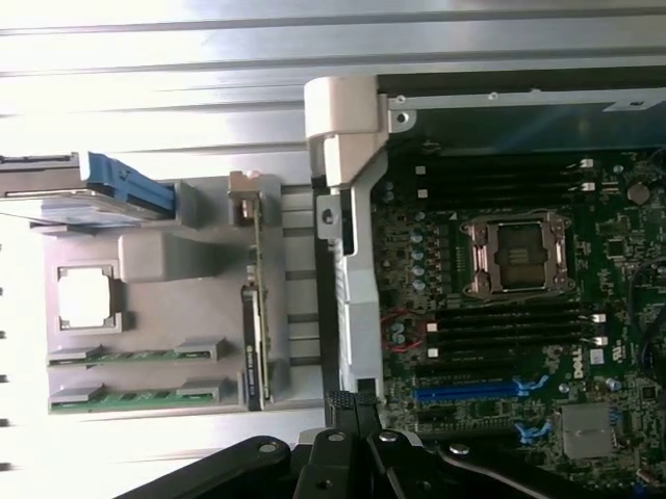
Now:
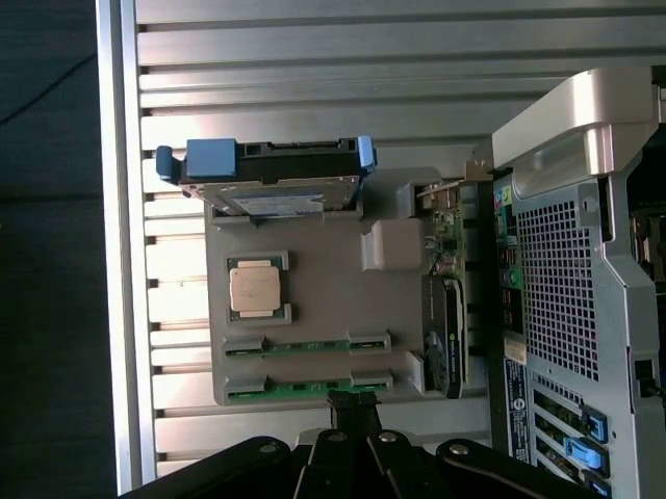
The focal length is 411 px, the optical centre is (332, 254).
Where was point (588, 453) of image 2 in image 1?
hidden
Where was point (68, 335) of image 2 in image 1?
hidden
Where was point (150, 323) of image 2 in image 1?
out of view
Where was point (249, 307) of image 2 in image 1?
[79, 316]
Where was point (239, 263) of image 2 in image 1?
[70, 272]
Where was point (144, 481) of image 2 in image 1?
out of view
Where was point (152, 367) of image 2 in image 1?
out of view
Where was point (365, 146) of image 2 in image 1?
[84, 160]
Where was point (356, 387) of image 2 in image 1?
[184, 397]
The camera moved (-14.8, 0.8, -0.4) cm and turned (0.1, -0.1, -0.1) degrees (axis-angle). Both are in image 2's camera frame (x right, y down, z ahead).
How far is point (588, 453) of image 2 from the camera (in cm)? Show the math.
In image 1: hidden, so can't triangulate
Estimated depth ≈ 24.5 cm
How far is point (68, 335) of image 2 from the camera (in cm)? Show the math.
In image 1: hidden, so can't triangulate
Estimated depth ≈ 121.8 cm
